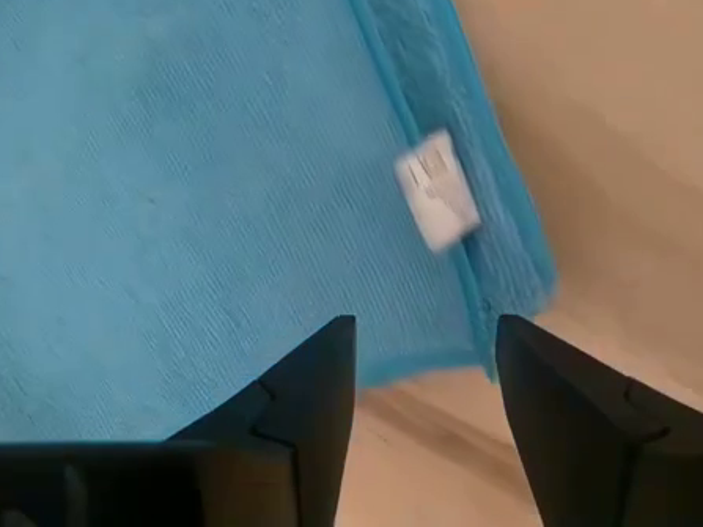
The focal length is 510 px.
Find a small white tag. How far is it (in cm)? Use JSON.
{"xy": [434, 192], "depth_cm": 13.5}
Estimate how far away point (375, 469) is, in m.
0.161
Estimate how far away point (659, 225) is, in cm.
13.0
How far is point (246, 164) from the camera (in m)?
0.145
